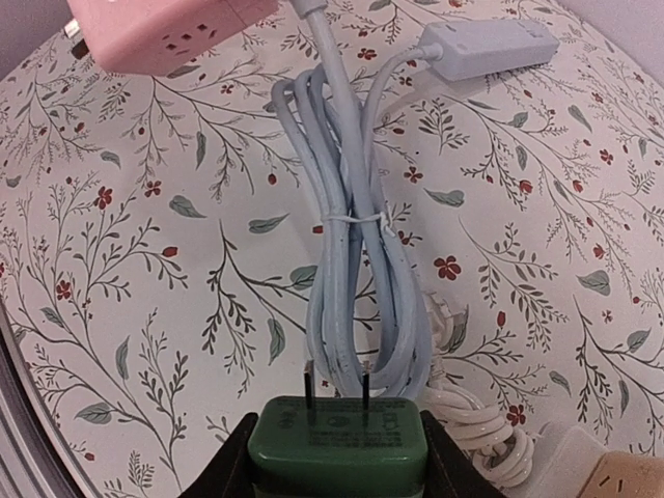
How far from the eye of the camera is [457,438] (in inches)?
5.99

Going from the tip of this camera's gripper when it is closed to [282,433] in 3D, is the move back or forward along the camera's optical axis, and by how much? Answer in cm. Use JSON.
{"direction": "back", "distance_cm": 2.1}

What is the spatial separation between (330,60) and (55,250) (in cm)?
24.9

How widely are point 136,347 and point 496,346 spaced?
226 mm

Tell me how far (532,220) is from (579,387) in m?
0.122

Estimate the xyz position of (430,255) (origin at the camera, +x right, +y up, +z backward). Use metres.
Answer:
(0.060, -0.005, -0.217)

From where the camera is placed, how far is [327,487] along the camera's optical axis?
66 mm

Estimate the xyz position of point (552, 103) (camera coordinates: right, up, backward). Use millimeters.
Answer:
(201, 133, -264)

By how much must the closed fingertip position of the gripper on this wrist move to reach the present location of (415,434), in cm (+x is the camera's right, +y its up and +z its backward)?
(1.7, 1.0, 2.2)

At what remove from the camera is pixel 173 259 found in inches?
8.52

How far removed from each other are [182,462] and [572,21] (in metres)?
0.602

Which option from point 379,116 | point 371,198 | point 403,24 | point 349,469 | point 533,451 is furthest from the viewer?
point 403,24

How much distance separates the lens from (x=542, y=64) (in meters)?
0.283

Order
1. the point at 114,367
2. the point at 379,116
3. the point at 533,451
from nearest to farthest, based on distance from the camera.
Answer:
1. the point at 533,451
2. the point at 114,367
3. the point at 379,116

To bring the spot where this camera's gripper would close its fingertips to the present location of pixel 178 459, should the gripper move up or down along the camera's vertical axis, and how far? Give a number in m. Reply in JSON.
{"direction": "down", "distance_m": 0.075}

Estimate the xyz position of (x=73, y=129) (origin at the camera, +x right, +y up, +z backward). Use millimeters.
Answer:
(-246, 112, -259)

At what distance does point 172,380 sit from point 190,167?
0.484 feet

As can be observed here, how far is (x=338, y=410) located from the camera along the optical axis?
80mm

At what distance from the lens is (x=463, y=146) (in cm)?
24.5

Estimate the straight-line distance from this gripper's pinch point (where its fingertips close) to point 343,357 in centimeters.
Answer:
4.5

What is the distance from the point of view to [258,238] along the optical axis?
0.221 m

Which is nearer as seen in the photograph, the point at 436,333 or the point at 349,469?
the point at 349,469

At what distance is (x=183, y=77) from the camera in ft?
0.898

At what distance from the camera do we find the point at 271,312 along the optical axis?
8.07 inches

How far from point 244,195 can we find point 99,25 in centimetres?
16.0

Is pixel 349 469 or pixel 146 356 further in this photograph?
pixel 146 356

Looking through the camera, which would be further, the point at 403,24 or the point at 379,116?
the point at 403,24
